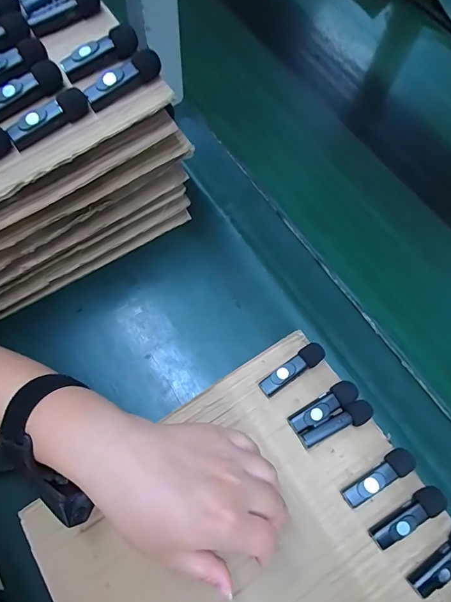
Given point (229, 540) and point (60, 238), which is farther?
point (60, 238)

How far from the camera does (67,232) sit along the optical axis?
13.45 inches

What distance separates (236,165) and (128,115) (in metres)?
0.188

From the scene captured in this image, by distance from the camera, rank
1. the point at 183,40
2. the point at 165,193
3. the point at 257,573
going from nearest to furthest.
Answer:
1. the point at 257,573
2. the point at 165,193
3. the point at 183,40

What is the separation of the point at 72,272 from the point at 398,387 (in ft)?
1.149

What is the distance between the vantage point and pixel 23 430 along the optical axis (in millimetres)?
233

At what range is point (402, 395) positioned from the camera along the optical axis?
36.4 cm

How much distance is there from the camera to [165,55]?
1.404ft

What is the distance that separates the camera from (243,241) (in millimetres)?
419

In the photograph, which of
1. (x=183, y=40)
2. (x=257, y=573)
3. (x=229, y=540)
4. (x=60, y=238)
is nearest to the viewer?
(x=229, y=540)

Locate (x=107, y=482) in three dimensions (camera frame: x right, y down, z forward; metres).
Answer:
(-0.068, 0.105, 0.206)

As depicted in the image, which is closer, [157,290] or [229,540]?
[229,540]

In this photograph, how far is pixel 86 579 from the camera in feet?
0.896

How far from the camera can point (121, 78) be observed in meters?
0.296

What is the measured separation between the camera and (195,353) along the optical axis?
376mm

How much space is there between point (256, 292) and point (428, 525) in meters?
0.250

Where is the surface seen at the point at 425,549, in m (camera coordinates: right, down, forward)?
(0.155, 0.193, 0.285)

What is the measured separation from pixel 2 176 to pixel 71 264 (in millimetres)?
111

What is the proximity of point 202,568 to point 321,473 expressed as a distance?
13.0cm

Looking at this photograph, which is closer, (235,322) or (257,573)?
(257,573)

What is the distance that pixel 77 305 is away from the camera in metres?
0.387

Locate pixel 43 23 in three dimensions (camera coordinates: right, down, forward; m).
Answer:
(-0.156, -0.234, 0.328)

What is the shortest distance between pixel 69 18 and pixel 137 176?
0.474 ft
